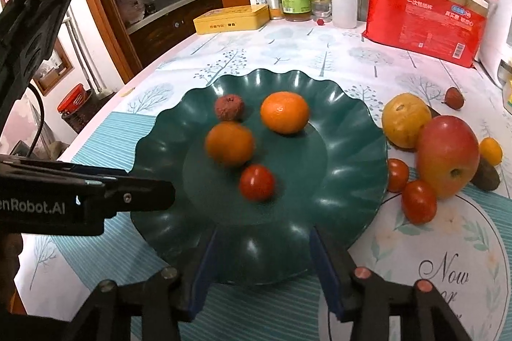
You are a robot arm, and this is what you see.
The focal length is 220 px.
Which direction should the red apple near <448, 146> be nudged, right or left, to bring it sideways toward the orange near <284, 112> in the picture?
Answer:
Left
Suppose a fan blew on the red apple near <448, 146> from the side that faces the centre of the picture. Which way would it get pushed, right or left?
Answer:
Right
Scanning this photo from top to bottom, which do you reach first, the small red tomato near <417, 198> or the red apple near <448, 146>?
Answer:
The red apple
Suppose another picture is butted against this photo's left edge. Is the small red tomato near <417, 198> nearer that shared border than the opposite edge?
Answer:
No
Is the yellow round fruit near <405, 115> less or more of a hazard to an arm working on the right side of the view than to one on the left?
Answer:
More
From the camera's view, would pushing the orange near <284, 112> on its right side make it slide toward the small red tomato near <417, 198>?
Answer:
No
